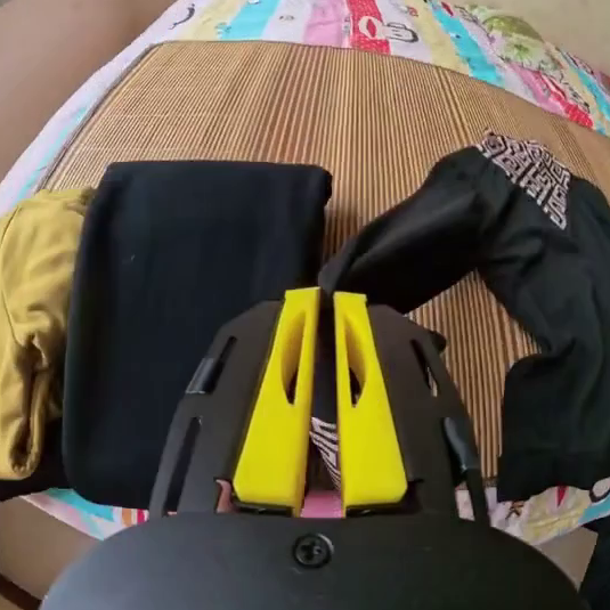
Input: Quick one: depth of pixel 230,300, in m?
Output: Approximately 0.312 m.
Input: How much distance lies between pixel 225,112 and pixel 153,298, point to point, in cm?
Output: Approximately 46.1 cm.
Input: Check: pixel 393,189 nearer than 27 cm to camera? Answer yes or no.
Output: No.
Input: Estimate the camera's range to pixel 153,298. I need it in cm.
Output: Approximately 30.4 cm.
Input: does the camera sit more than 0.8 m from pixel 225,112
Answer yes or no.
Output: No.
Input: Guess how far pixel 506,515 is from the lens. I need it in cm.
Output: Approximately 32.5 cm.
